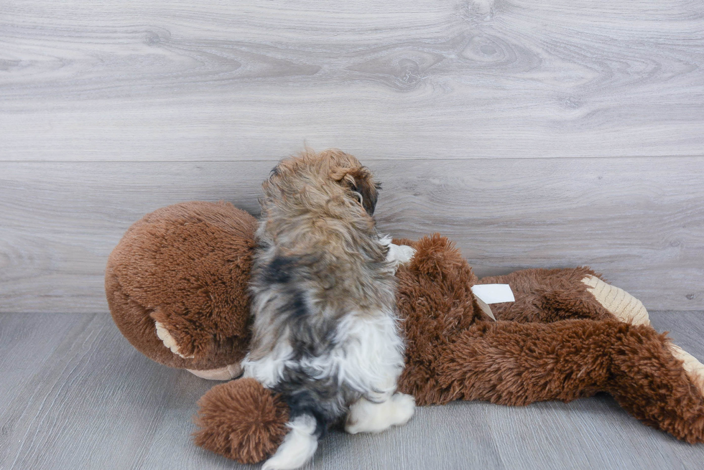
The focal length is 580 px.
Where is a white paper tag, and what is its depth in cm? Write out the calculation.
Location: (493, 293)
Edges: (472, 290), (515, 298)
Apparent span = √((515 - 472)² + (298 - 290)²) = 44 px
Physical span ≈ 4.3 cm
Depth = focal length · physical span / apparent span = 580 · 4.3 / 44 = 56.7 cm
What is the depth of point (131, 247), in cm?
50.4
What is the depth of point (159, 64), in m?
0.558
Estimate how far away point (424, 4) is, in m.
0.542
